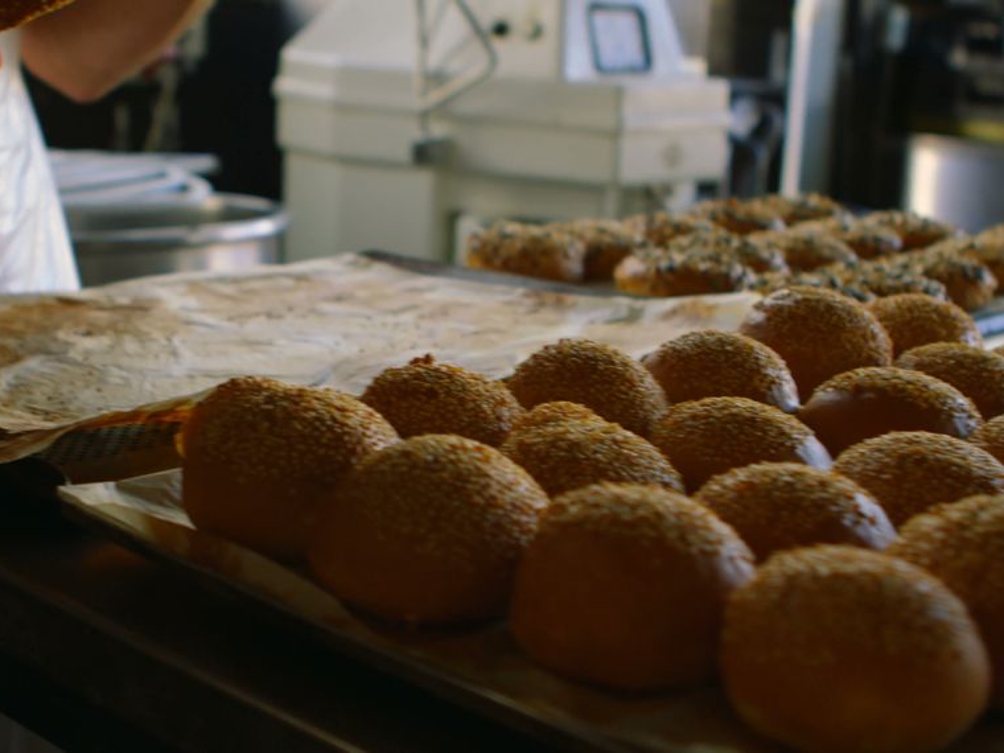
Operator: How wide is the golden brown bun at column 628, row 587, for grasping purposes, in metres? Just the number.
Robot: 0.11
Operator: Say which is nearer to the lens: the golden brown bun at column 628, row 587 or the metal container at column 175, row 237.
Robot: golden brown bun
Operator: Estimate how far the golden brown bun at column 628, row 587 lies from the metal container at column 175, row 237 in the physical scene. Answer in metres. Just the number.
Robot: 1.40
